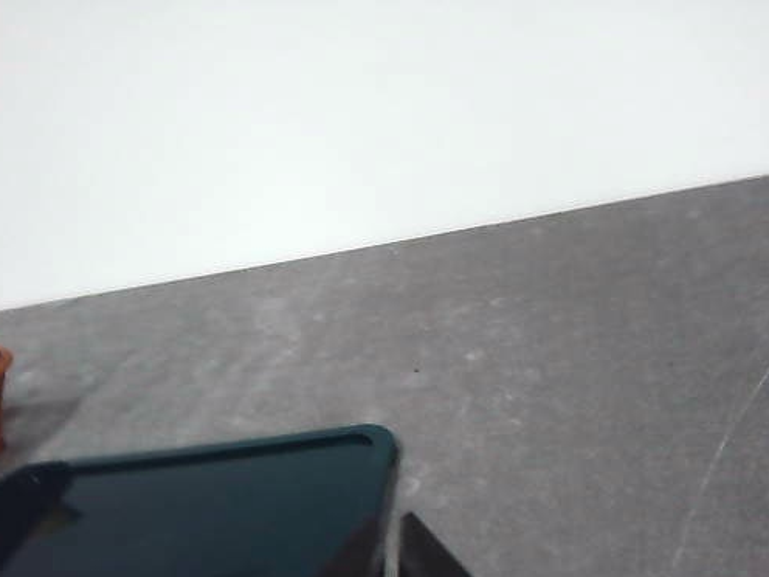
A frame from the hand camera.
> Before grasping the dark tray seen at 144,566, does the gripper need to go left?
yes
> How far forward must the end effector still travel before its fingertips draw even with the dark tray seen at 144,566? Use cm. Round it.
Approximately 19cm.
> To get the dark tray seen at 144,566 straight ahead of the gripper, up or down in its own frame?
Down.
